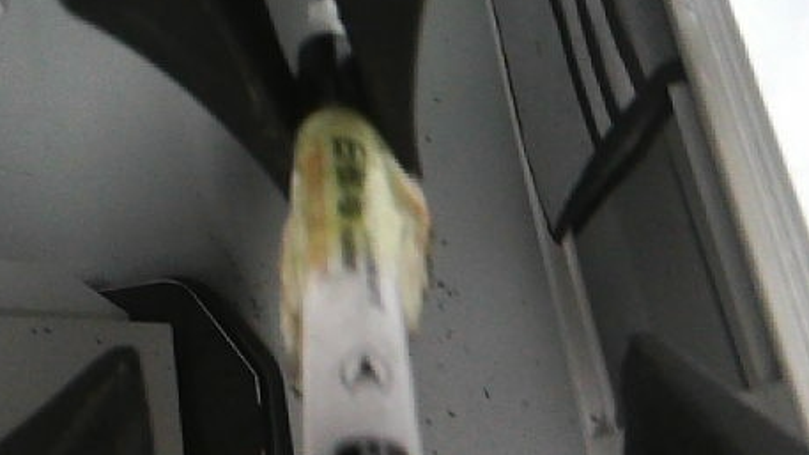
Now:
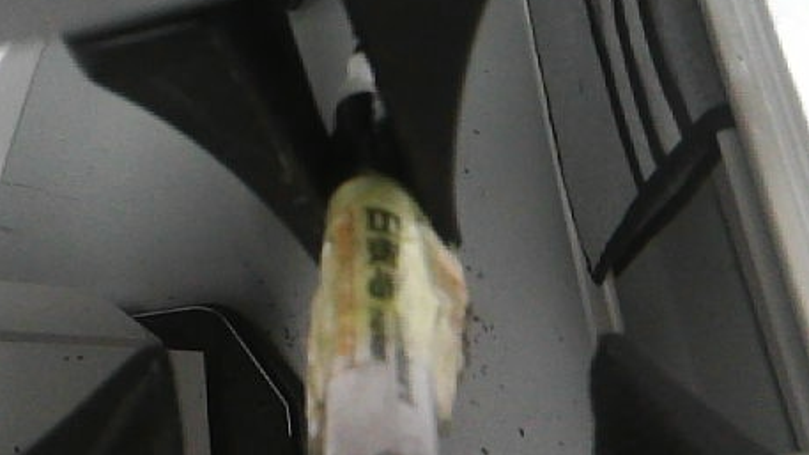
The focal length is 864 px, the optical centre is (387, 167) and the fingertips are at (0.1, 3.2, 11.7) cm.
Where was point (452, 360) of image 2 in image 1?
[417, 276]
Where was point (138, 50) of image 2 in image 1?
out of view
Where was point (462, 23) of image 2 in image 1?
out of view
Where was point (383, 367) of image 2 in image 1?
[354, 277]
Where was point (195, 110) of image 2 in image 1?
[166, 39]
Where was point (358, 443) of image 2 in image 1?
[333, 341]
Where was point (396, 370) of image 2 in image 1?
[366, 279]
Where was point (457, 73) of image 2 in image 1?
[420, 4]
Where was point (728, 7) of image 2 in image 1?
out of view
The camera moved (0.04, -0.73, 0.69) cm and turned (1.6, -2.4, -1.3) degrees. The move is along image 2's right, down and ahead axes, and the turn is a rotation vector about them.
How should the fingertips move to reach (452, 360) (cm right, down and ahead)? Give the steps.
In image 1: (417, 276)
Lens distortion: small
With the camera's turn undone = (417, 276) rotated by (-1.6, 2.4, 1.3) degrees = (451, 302)
Disparity in y = 302 - 360 = -58 px
Pixels from centre = 302 - 167 = 135 px
Depth = (focal length * move down - pixels from centre * move ahead) / disparity = (864 * (-0.73) - 135 * 0.69) / (-58) = (-630.72 - 93.15) / (-58) = -723.87 / (-58) = 12.5 cm
Right of the camera = (x - centre x) * depth / focal length = (452 - 387) * 12.5 / 864 = 0.9 cm
Down from the camera = (y - centre y) * depth / focal length = (360 - 167) * 12.5 / 864 = 2.8 cm
From the fingertips = (right, down, depth) - fingertips = (0.9, 2.8, 12.5) - (0.1, 3.2, 11.7) = (0.8, -0.4, 0.8) cm
Between the fingers? maybe
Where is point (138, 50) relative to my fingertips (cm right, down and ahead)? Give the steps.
In image 1: out of view, so can't triangulate
Depth: about 11.3 cm
Right of the camera = (x - centre x) * depth / focal length = (138 - 387) * 11.3 / 864 = -3.3 cm
Down from the camera = (y - centre y) * depth / focal length = (50 - 167) * 11.3 / 864 = -1.5 cm
From the fingertips = (right, down, depth) - fingertips = (-3.3, -1.5, 11.3) - (0.1, 3.2, 11.7) = (-3.4, -4.7, -0.4) cm
Between the fingers? no
